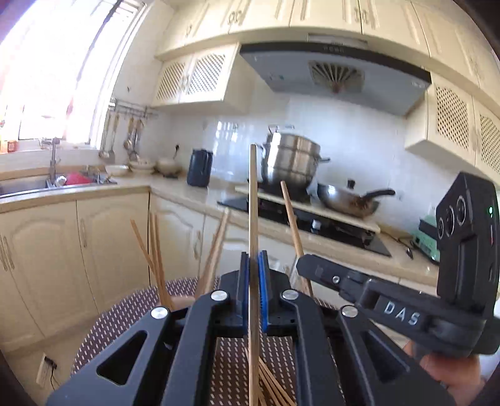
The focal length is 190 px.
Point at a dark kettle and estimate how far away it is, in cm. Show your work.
Location: (200, 167)
Edges: (188, 166), (211, 169)
Apparent size = √((211 − 188)² + (169 − 166)²) = 23 px
Physical size ≈ 13.9 cm
Distance from the camera = focal length × physical size / apparent size = 190 × 13.9 / 23 = 114.8 cm
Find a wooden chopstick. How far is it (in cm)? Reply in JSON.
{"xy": [253, 200], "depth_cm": 15.3}
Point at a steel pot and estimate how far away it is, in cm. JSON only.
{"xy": [291, 162], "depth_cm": 82.1}
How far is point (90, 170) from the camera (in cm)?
88.7
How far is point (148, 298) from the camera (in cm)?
32.1
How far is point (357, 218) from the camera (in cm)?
71.1
